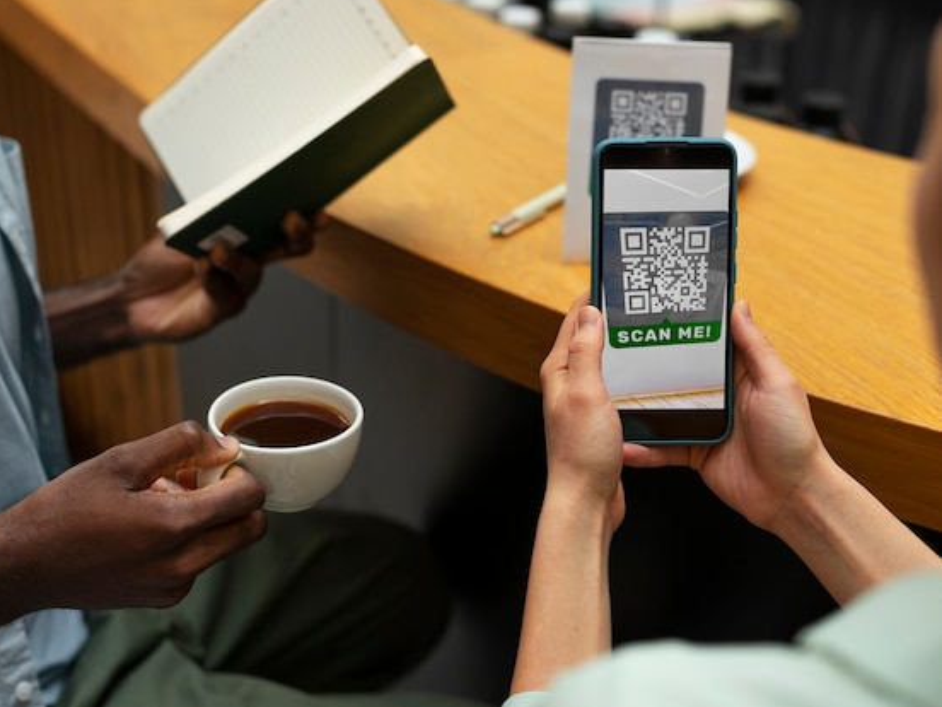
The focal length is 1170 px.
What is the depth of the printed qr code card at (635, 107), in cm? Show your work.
Endpoints: (587, 37), (587, 260)
Real size ≈ 19.5 cm
Size in pixels = 260 − 37 = 223 px
Distance from the camera = focal length × real size ÷ size in pixels = 1170 × 19.5 ÷ 223 = 102.3 cm
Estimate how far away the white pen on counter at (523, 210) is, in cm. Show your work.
Endpoints: (489, 233), (566, 189)
Real size ≈ 8.4 cm
Size in pixels = √((566 − 489)² + (233 − 189)²) = 89 px
Distance from the camera = focal length × real size ÷ size in pixels = 1170 × 8.4 ÷ 89 = 110.4 cm
